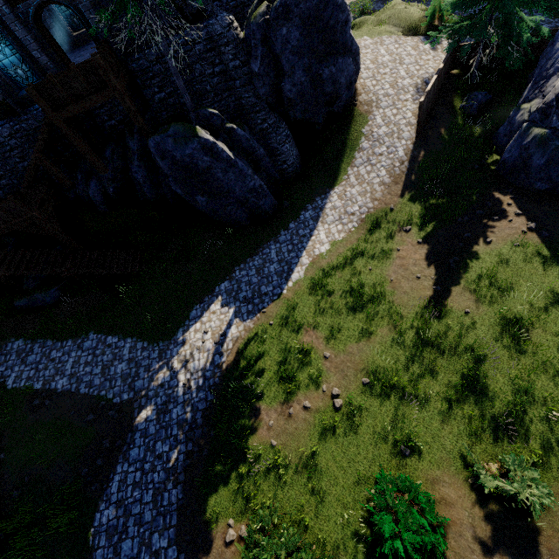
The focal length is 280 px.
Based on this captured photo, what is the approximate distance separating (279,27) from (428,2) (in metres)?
25.5

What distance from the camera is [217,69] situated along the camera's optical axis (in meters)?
14.1

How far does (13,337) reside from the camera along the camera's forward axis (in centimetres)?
1477

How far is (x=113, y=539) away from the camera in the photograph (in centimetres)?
970

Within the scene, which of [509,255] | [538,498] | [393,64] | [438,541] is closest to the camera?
[538,498]

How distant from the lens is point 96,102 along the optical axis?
1190 centimetres

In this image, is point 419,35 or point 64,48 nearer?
point 419,35

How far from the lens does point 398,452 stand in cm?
887

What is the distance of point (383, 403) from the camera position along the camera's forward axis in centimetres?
973

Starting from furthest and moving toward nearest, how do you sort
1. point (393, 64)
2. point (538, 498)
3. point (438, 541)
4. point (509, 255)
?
point (393, 64)
point (509, 255)
point (438, 541)
point (538, 498)

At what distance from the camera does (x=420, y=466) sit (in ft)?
28.0

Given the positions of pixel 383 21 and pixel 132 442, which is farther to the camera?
pixel 383 21

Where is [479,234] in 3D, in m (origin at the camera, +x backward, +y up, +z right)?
(-12.20, 1.96, 8.71)

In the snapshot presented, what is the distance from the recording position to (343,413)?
389 inches

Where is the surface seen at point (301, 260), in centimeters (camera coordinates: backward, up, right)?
(-1420, 95, 113)

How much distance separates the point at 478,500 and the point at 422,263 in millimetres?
8220

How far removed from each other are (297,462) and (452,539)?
4.57m

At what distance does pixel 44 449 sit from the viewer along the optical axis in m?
11.9

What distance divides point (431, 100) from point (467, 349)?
44.3 ft

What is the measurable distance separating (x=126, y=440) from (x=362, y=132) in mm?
19593

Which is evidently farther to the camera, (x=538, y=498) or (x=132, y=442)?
(x=132, y=442)

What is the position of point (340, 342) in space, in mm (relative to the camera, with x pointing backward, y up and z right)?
(-11320, -2565, 2459)

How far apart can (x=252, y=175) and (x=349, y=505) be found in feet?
45.8
